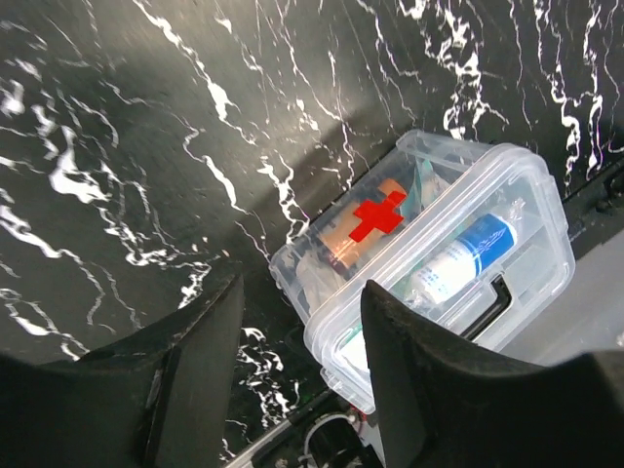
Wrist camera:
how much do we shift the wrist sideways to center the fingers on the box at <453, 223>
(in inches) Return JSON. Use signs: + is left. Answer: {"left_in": -4.1}
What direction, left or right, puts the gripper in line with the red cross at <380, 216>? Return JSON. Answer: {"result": "right"}
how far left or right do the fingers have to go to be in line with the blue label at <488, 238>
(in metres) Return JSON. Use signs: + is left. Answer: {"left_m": -0.138}
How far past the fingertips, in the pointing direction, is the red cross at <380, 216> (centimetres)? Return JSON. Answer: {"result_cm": 13.7}
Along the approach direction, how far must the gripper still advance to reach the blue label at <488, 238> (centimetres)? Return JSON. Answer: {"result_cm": 10.2}
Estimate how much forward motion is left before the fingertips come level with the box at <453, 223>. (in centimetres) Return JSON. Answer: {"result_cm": 9.5}
